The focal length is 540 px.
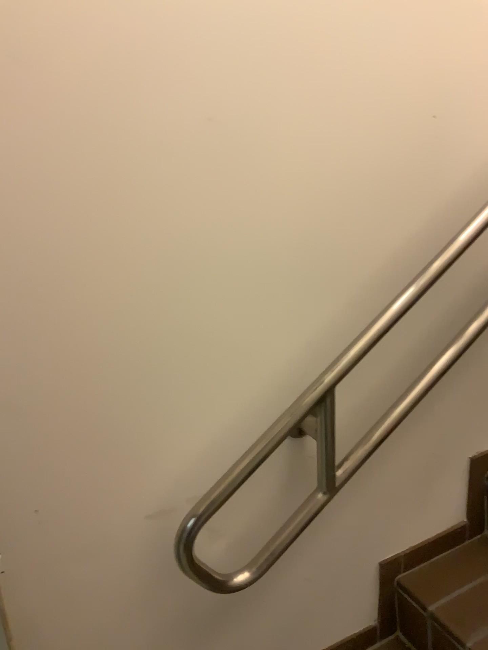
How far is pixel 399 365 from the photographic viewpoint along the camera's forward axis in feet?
3.69

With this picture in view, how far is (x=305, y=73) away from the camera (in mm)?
861

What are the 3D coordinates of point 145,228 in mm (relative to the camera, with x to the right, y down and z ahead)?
(-145, -132, 803)

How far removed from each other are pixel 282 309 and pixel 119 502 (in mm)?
423

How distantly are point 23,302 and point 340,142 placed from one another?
1.87ft

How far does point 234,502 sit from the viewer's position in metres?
1.01

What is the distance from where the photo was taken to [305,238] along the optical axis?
94 centimetres

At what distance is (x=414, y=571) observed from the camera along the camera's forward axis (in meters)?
1.27

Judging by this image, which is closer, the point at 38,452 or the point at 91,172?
the point at 91,172

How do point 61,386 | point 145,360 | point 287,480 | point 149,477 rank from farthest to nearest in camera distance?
point 287,480
point 149,477
point 145,360
point 61,386

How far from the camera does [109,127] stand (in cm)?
75

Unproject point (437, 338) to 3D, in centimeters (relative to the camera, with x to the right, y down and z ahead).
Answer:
(41, 4, 115)

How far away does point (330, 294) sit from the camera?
3.27 ft

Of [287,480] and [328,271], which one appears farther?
[287,480]

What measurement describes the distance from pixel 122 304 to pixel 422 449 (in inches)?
30.6

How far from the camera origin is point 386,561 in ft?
4.13

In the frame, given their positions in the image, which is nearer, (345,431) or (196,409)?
(196,409)

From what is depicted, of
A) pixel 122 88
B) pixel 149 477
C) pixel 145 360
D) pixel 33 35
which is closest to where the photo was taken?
pixel 33 35

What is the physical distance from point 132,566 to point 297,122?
799 mm

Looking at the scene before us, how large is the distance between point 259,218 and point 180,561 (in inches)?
23.4

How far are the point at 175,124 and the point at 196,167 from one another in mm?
67

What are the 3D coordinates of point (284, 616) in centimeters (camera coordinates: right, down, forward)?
(9, 63, 115)

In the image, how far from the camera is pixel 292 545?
110 cm
